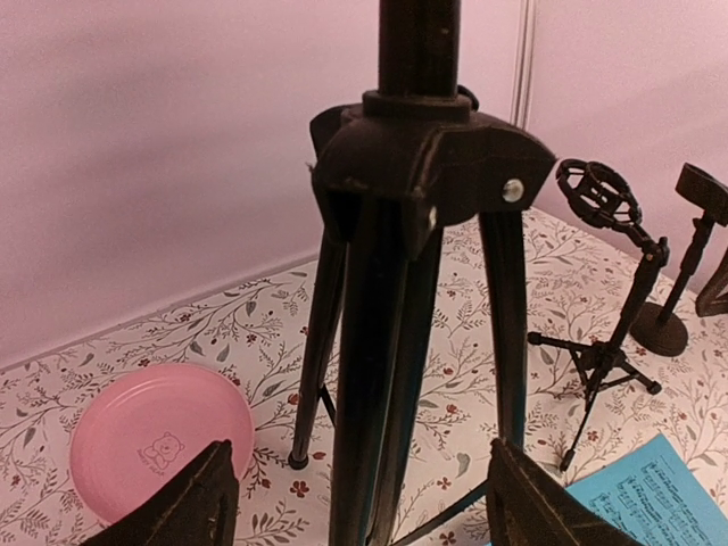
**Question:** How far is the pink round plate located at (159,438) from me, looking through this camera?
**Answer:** 33.1 cm.

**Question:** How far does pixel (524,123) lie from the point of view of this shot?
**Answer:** 80.2 cm.

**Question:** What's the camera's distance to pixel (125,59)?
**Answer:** 35.3 cm.

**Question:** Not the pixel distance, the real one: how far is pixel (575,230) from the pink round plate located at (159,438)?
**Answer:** 80.0 cm.

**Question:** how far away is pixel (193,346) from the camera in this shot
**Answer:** 45.2 cm.

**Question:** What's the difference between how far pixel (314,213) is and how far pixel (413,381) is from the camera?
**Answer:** 48.2 cm.

